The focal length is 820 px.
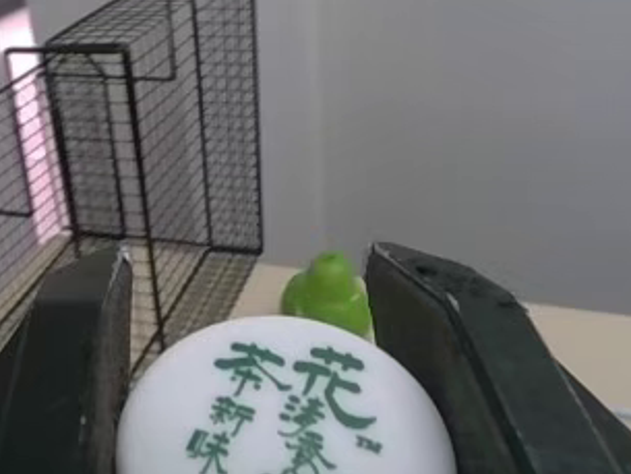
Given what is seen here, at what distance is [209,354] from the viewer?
0.261ft

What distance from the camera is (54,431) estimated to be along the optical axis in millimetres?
62

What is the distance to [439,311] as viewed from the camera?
8.2cm

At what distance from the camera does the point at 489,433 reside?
69 millimetres

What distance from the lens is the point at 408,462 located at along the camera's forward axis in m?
0.073

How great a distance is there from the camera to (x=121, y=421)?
0.248 ft

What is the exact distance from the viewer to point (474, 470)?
0.072 m

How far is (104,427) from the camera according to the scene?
0.070 metres

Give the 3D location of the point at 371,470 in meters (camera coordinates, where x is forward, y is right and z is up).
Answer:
(0.072, 0.004, -0.020)

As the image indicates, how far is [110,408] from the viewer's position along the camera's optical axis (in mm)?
73

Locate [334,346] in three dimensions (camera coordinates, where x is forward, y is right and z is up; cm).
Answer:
(8.2, 0.2, -1.1)
